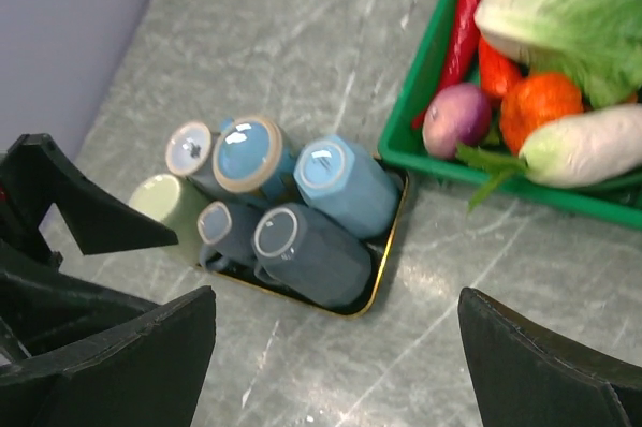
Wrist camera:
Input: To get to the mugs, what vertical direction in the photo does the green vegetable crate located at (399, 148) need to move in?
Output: down
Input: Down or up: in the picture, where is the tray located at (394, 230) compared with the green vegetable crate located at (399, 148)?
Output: down
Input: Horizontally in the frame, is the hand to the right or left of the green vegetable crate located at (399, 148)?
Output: left
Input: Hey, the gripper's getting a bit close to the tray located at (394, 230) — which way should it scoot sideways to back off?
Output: left
